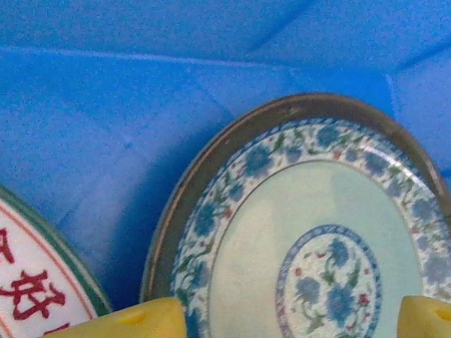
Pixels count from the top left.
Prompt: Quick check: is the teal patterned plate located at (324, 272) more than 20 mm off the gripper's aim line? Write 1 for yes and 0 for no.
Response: 1

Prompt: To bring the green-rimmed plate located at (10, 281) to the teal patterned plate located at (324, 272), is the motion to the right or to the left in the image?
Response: right

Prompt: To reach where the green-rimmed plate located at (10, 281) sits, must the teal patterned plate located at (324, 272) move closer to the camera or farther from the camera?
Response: closer

